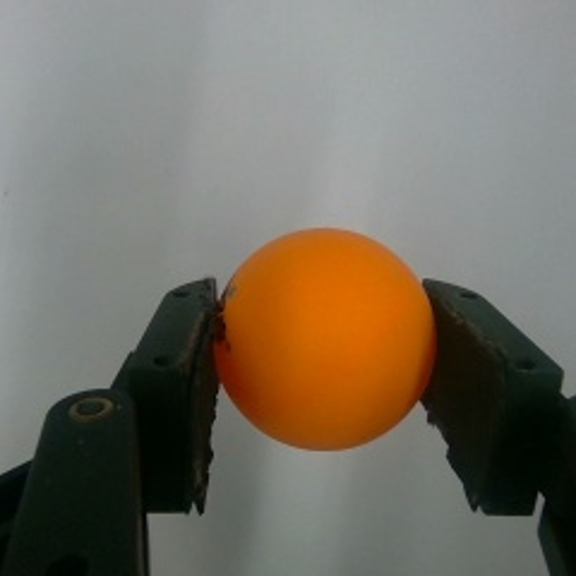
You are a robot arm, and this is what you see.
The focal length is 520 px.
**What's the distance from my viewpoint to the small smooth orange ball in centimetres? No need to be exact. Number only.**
7

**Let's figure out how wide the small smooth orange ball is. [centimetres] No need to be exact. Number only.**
3

